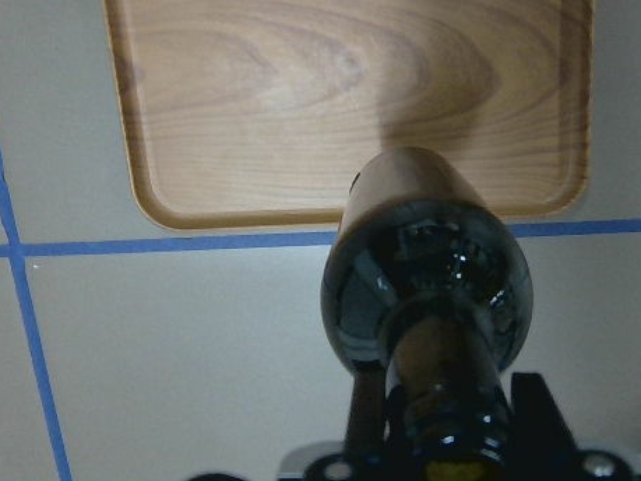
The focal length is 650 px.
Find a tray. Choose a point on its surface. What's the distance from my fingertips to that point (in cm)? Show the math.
Where the fingertips would meet: at (447, 413), depth ≈ 16.0 cm
Tray: at (305, 24), depth ≈ 41.4 cm
Forward = object depth − fingertip depth = 41.4 − 16.0 = 25.4 cm
Right of the fingertips ≈ -7.3 cm
Down from the fingertips ≈ -15.7 cm
Straight-line distance = √(forward² + right² + down²) = √(25.4² + (-7.3)² + (-15.7)²) = 30.7 cm
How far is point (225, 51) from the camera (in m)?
0.419
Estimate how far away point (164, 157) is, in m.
0.438
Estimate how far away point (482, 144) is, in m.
0.436
